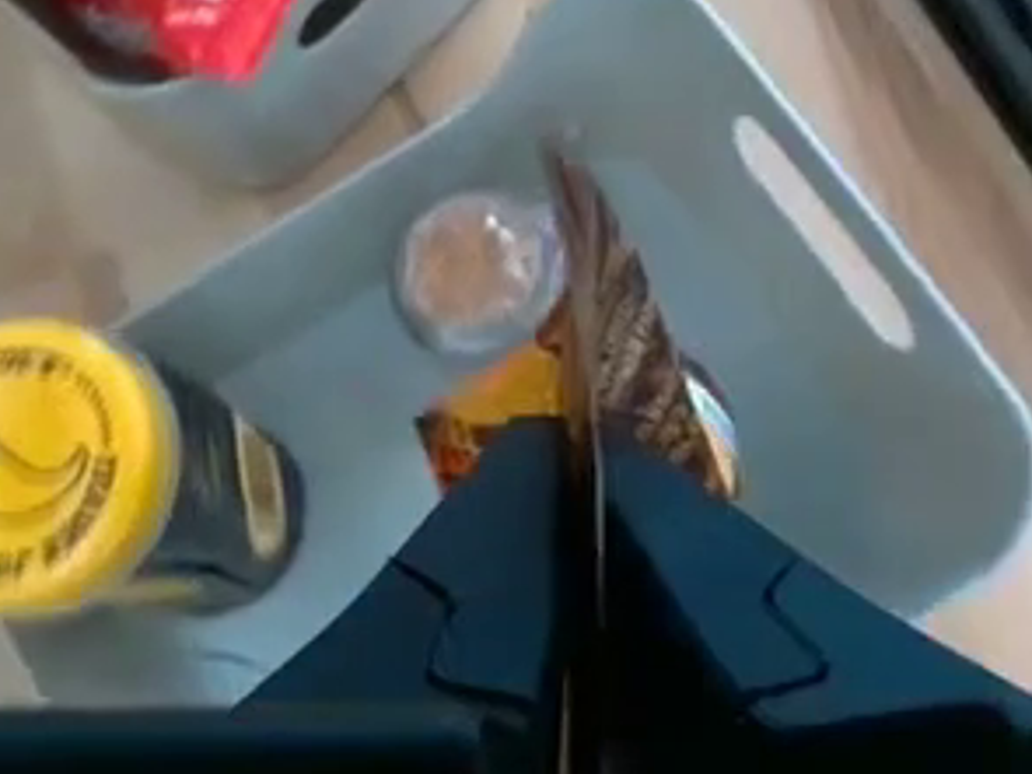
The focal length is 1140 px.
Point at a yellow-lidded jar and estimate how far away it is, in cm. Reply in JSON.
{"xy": [33, 474], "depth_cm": 18.5}
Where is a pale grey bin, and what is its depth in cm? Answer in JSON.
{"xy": [900, 411], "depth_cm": 23.3}
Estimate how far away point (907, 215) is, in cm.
29.4
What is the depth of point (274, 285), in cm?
27.2
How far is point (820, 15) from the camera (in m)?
0.313
